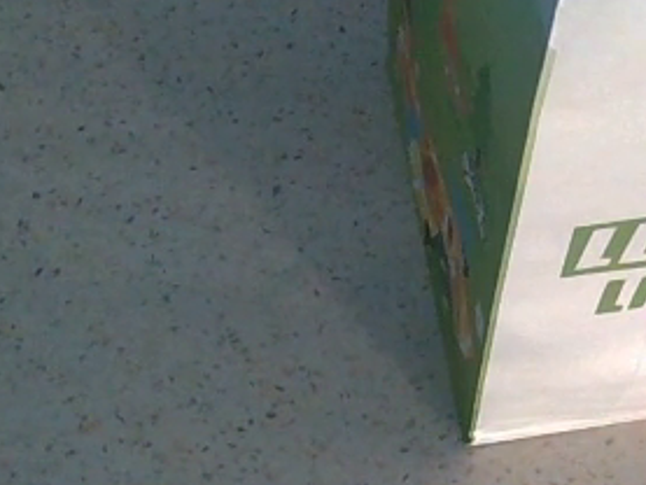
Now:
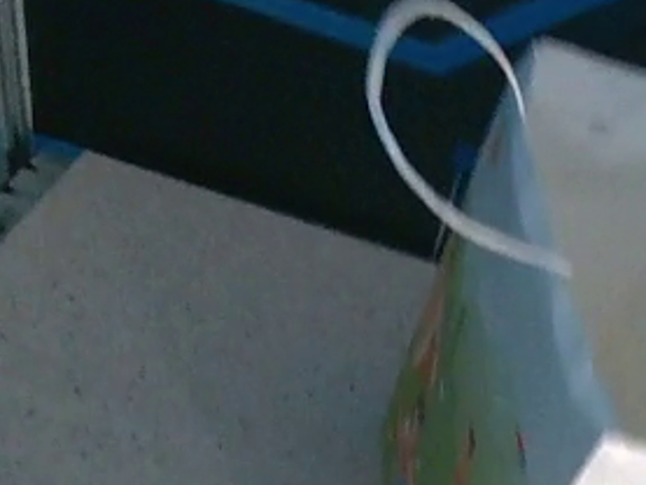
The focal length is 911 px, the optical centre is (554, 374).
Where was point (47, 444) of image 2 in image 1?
out of view
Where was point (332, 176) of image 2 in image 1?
out of view
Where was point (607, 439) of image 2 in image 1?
out of view
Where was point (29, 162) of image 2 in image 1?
out of view
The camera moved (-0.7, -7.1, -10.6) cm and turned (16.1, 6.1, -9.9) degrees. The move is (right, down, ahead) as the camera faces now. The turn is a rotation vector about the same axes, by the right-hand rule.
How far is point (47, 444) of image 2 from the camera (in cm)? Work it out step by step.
Same point in image 1: out of view, so can't triangulate
Depth by eye ~ 48.4 cm
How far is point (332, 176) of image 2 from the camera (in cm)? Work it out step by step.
Same point in image 1: out of view, so can't triangulate
Depth by eye ~ 66.1 cm
